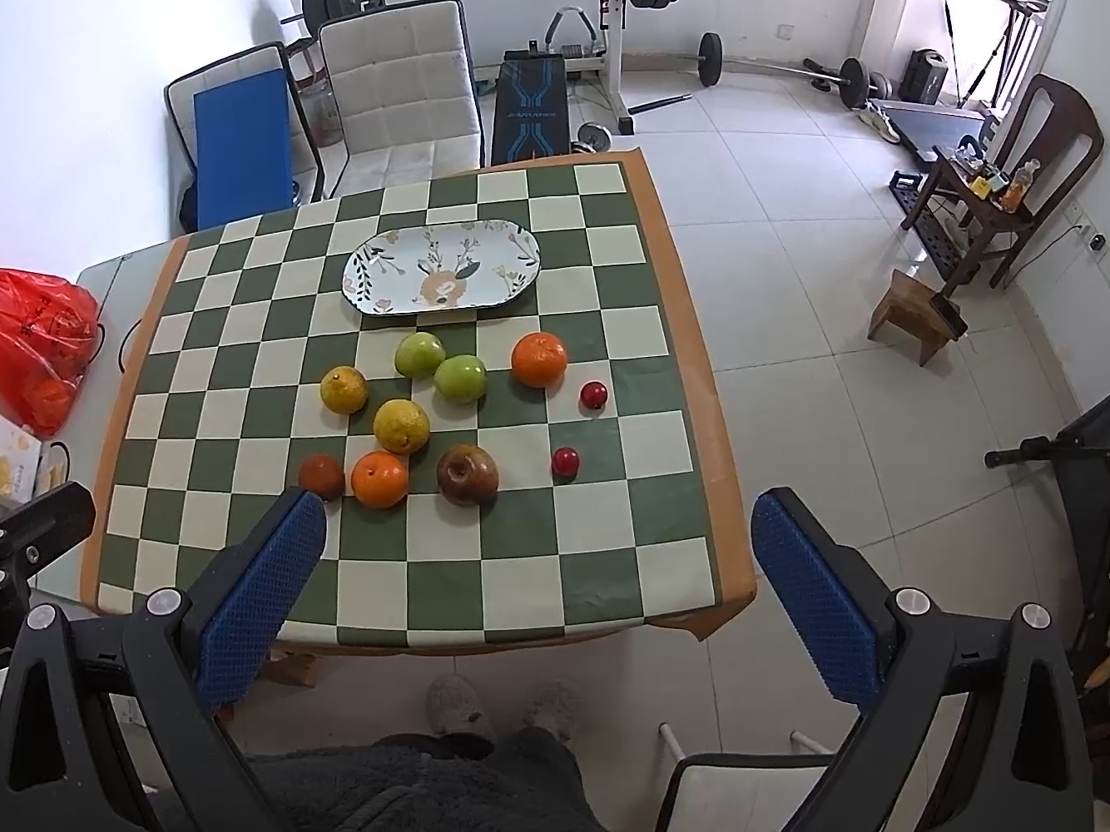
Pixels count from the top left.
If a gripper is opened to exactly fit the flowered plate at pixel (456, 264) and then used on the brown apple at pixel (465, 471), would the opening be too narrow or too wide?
too wide
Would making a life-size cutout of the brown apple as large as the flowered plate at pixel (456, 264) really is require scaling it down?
no
